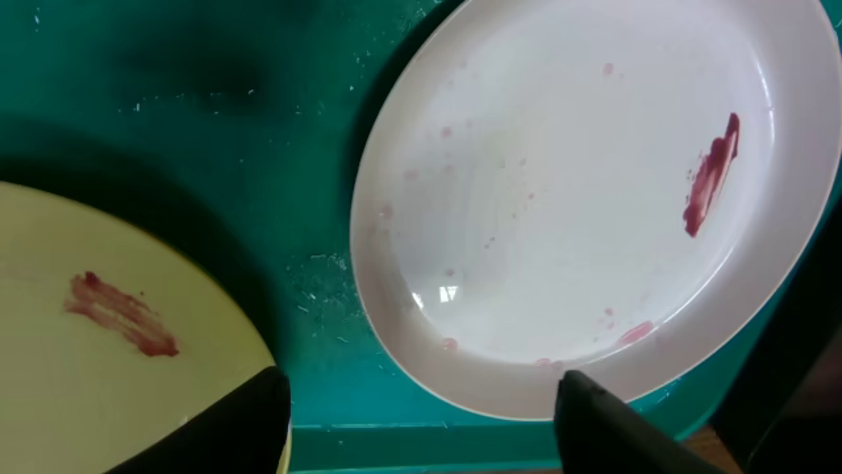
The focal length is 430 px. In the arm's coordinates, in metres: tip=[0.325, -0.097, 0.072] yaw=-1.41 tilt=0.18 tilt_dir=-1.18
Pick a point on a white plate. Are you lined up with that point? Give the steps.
White plate: pixel (566, 198)
Going straight down, the gripper lands at: (387, 254)
Offset right in the image ≈ 0.071 m
Offset up in the image ≈ 0.017 m
Image right, in the arm's axes = (cos(yaw), sin(yaw)) = (cos(-1.41), sin(-1.41)) = (0.160, -0.987)
Image up, in the arm's axes = (-sin(yaw), cos(yaw)) = (0.987, 0.160)
Move = offset right * image right + offset up * image up = 0.071 * (0.160, -0.987) + 0.017 * (0.987, 0.160) = (0.028, -0.067) m
Target = tip + move = (0.325, -0.097) + (0.028, -0.067) = (0.353, -0.164) m
Distance to move = sqrt(0.028^2 + (-0.067)^2) = 0.073 m
Lined up (within 0.02 m)? 0.073 >= 0.02, so no
